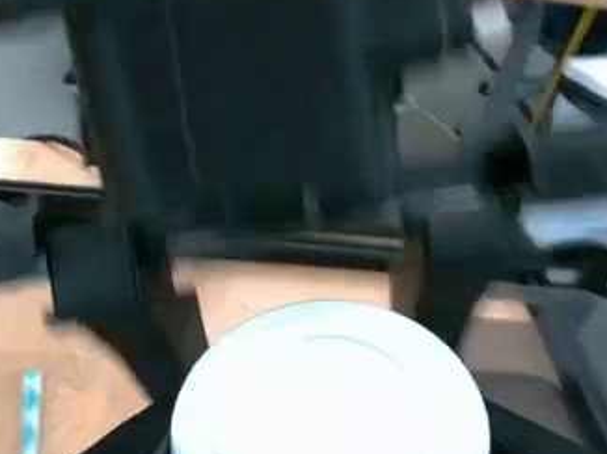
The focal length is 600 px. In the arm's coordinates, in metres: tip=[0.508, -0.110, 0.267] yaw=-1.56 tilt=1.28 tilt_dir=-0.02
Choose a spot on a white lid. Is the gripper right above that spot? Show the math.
White lid: at (332, 436)
Spot straight below the gripper: (316, 415)
Gap right in the picture: about -0.001 m
Gap up in the picture: about -0.018 m
Picture right, in the arm's axes = (cos(yaw), sin(yaw)) = (cos(-1.56), sin(-1.56)) = (0.011, -1.000)
Picture up, in the arm's axes = (-sin(yaw), cos(yaw)) = (1.000, 0.011)
Move = gap right * picture right + gap up * picture up = -0.001 * (0.011, -1.000) + (-0.018) * (1.000, 0.011) = (-0.018, 0.001) m
Goal = tip + move = (0.508, -0.110) + (-0.018, 0.001) = (0.490, -0.109) m
Distance to move = sqrt((-0.018)^2 + 0.001^2) = 0.018 m
Lined up (within 0.02 m)? 0.018 < 0.02, so yes
